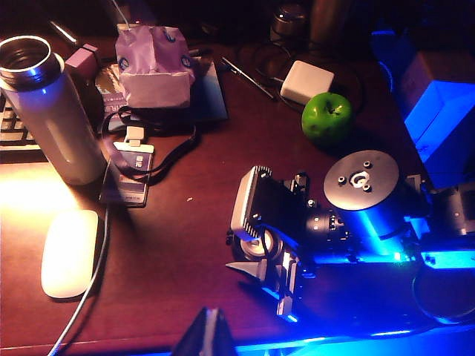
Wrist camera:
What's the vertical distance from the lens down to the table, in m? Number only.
0.430

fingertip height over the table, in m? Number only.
0.329

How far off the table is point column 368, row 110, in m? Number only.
0.000

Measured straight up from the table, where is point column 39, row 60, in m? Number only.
0.184

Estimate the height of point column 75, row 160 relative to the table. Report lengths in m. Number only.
0.057

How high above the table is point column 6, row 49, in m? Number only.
0.194

